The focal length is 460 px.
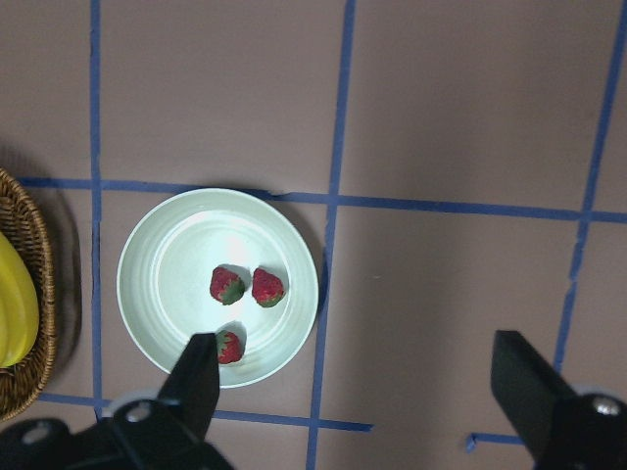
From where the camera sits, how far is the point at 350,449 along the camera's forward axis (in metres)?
0.490

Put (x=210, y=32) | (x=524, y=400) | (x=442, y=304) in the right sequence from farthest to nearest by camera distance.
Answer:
1. (x=442, y=304)
2. (x=210, y=32)
3. (x=524, y=400)

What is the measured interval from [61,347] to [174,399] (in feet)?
1.511

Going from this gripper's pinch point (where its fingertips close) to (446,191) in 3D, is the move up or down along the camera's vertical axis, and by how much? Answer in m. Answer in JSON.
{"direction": "up", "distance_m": 0.078}

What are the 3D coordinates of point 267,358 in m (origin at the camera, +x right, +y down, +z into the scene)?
(-0.054, 0.126, 0.459)

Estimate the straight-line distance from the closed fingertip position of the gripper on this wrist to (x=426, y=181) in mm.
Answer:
301

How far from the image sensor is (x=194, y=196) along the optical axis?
0.431 meters

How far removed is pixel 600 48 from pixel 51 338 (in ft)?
1.885

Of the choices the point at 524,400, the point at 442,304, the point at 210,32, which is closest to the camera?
the point at 524,400

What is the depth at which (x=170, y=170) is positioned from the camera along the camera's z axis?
0.449 meters

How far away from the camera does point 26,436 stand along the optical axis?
0.295 feet

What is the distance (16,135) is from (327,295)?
34.8 centimetres

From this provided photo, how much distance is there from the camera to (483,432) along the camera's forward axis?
18.78 inches

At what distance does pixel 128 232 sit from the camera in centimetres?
46.3

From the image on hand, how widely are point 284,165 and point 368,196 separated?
0.282ft

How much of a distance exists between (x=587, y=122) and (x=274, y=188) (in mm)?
293

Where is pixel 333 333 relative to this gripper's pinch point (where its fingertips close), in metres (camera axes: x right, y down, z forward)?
(0.001, 0.064, 0.309)

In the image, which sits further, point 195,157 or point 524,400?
point 195,157

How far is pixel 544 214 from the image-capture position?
43.1cm

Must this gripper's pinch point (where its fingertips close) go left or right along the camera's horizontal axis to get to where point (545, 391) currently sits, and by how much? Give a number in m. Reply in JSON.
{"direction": "right", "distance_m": 0.042}

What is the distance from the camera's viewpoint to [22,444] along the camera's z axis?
8.8 centimetres

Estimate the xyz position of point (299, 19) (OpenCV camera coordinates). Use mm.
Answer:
(-20, -194, 414)

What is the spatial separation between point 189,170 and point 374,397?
29.7cm

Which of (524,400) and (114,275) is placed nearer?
(524,400)

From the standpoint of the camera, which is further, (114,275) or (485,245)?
(114,275)

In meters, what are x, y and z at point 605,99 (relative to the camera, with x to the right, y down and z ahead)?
(0.255, -0.120, 0.409)

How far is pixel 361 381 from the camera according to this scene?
475 millimetres
